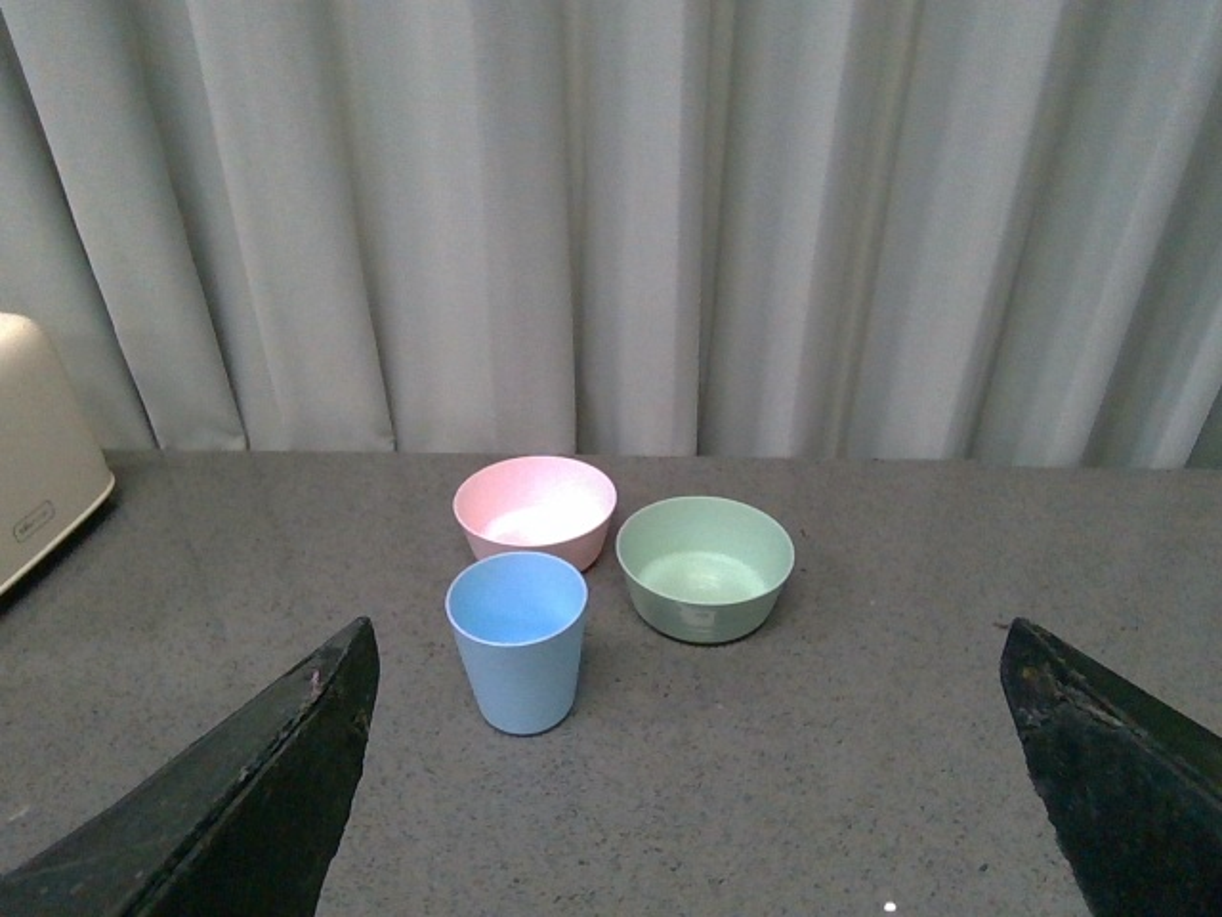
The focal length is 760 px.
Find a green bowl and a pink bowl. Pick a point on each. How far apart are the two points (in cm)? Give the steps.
Green bowl: at (707, 562), depth: about 56.0 cm
Pink bowl: at (548, 505), depth: about 61.6 cm
Difference across the image: about 12.7 cm
Depth difference = 61.6 - 56.0 = 5.6 cm
Straight-line distance = sqrt(difference across the image^2 + depth difference^2) = sqrt(12.7^2 + 5.6^2) = 13.9 cm
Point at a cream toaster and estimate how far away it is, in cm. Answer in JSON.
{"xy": [58, 478], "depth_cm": 57.2}
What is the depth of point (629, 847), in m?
0.372
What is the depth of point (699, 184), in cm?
59.1
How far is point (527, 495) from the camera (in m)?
0.616
